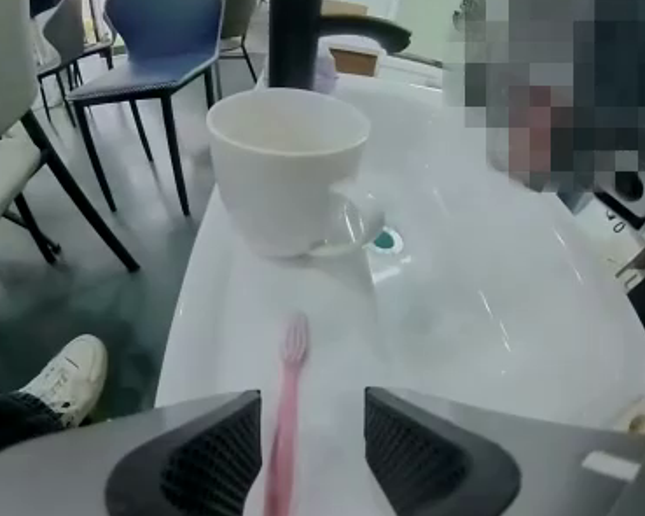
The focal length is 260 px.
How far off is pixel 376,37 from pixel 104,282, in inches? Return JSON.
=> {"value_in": 33.2}
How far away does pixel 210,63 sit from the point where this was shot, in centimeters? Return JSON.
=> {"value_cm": 71.8}
